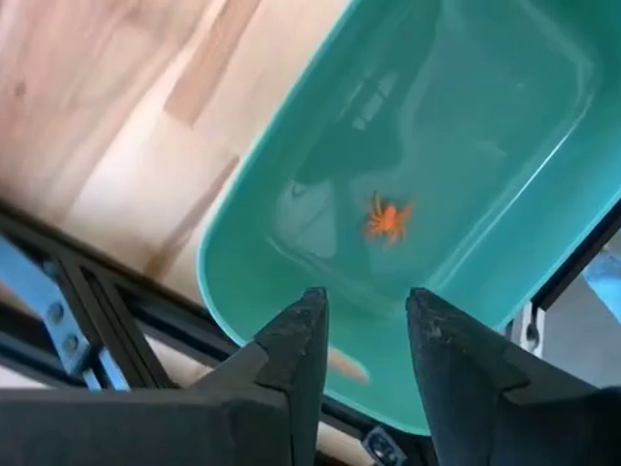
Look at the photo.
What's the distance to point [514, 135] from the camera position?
Around 21.6 centimetres.

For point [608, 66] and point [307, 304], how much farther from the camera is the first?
Around 10.2 centimetres.

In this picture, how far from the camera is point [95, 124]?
Around 21.0 centimetres.

